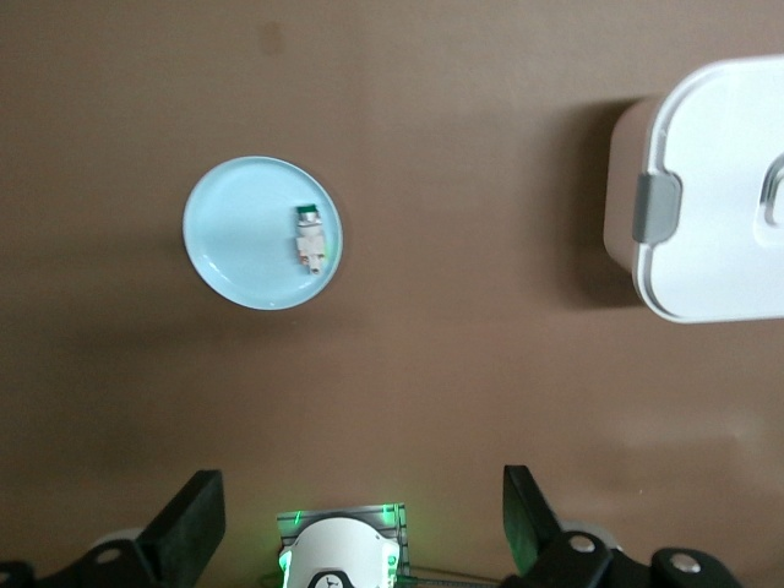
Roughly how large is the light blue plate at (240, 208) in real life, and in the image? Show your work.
Real size ≈ 18.6 cm
Edge pixels: (184, 233), (341, 233)
Size in the image = 341 − 184 = 157 px
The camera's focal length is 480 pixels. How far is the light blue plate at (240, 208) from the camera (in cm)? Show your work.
Distance from the camera = focal length × real size ÷ size in the image = 480 × 18.6 ÷ 157 = 56.9 cm
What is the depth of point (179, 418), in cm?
65.7
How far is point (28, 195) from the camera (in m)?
0.549
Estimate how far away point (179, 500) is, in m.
0.128
